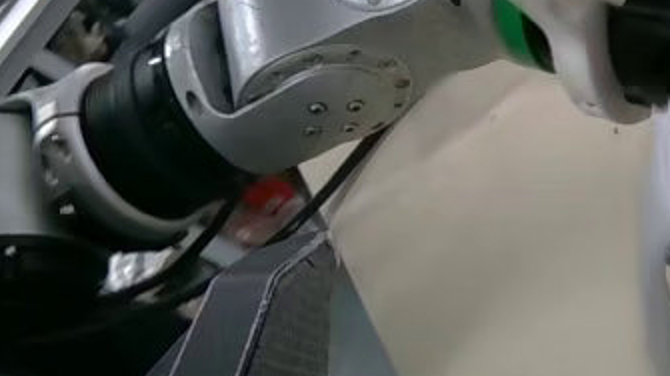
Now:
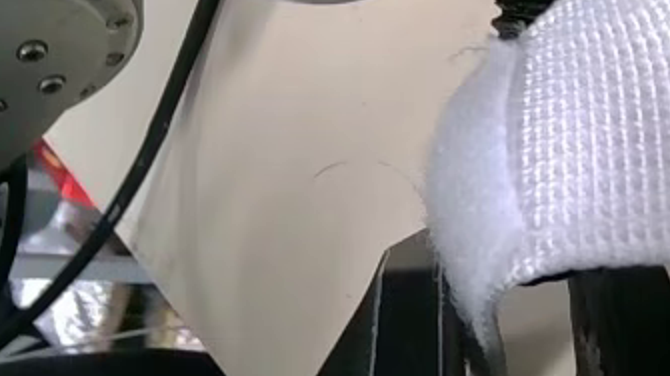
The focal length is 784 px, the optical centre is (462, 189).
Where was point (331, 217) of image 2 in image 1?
[530, 354]
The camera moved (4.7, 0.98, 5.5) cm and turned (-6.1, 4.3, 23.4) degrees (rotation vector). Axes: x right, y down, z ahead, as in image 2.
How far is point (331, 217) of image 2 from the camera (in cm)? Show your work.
Same point in image 1: (530, 354)
Lens distortion: small
Corrected for the turn = (530, 354) rotated by (6.1, -4.3, -23.4) degrees = (514, 242)
Shift in x = 514 - 331 = 183 px
Pixels from centre = 514 - 462 = 52 px
Depth = (focal length * move right - pixels from centre * move ahead) / shift = (784 * 4.7 - 52 * 5.5) / 183 = (3684.8 - 286) / 183 = 3398.8 / 183 = 18.6 cm
